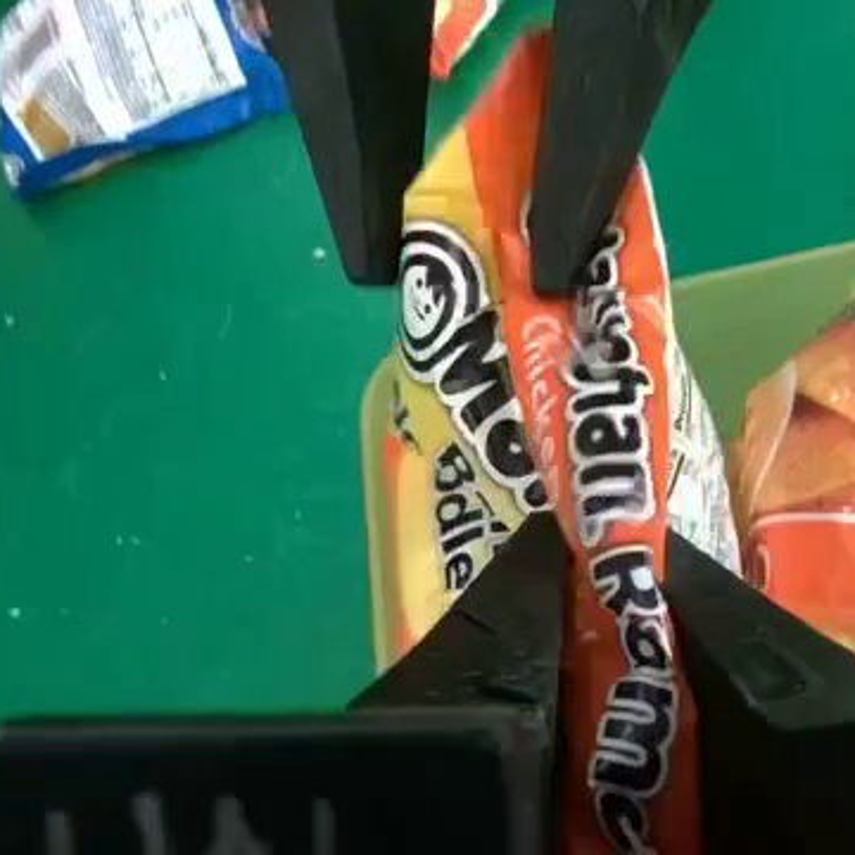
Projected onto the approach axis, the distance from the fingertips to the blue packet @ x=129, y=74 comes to 0.248 meters.
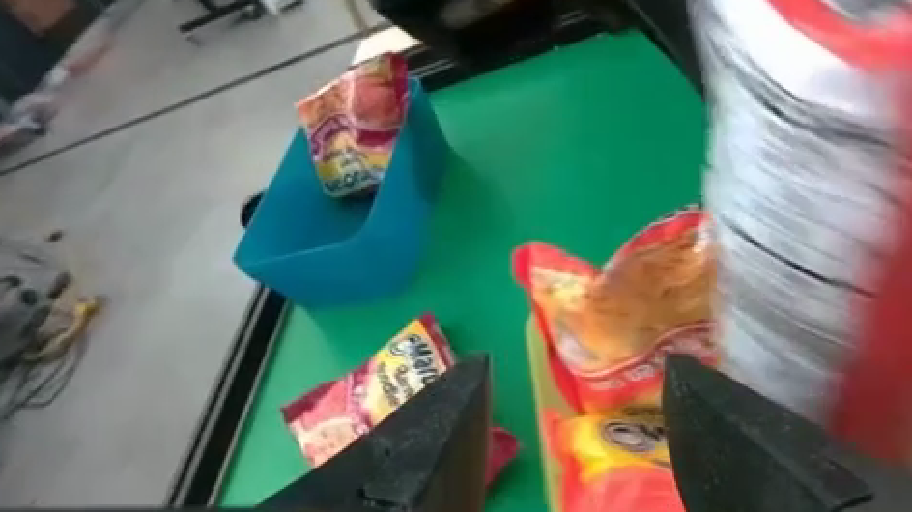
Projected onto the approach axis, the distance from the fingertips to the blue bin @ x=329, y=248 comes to 0.300 meters.
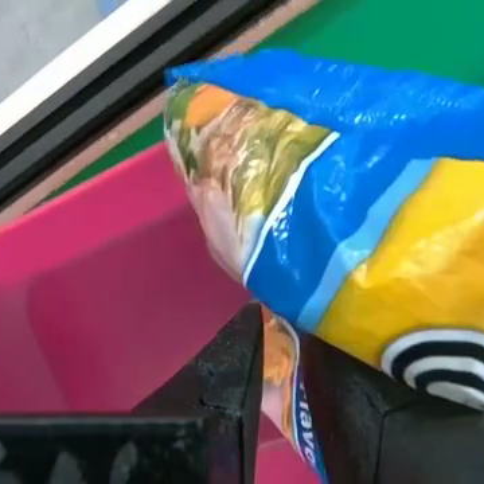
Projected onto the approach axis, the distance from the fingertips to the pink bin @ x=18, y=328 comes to 0.076 meters.
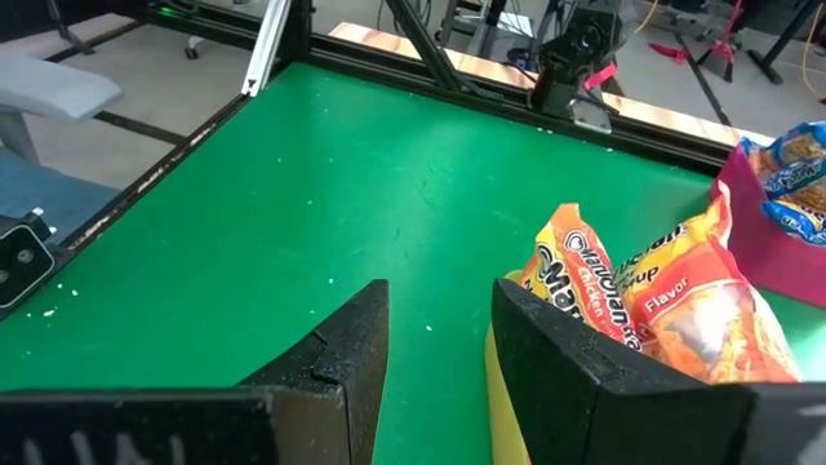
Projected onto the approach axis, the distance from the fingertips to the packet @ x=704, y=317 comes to 0.058 meters.
